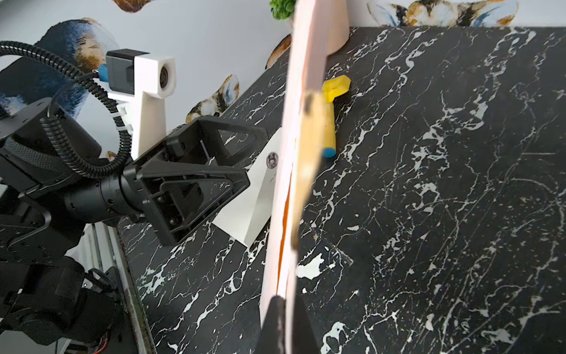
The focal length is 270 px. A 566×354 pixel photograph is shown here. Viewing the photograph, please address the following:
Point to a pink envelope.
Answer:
(300, 88)

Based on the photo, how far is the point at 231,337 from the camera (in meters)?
0.353

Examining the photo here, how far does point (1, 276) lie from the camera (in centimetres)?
30.9

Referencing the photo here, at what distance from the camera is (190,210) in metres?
0.218

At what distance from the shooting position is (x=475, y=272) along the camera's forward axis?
0.880ft

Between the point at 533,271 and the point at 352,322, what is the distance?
0.176m

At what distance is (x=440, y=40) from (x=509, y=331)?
445 millimetres

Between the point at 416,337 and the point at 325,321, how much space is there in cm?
9.2

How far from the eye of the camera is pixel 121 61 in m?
0.206

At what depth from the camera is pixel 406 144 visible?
0.387 m

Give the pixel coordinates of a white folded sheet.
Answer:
[253,200]

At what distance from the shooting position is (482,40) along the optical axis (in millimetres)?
427

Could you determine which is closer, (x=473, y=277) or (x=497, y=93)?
(x=473, y=277)

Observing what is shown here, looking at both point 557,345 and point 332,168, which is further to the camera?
point 332,168

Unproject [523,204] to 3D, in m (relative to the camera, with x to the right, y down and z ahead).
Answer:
(0.254, 0.026, 0.278)

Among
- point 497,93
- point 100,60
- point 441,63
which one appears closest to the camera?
point 497,93

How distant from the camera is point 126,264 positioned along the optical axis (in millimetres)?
540

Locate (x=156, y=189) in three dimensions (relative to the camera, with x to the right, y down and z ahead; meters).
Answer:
(-0.094, 0.008, 0.203)

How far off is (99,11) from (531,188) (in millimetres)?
769
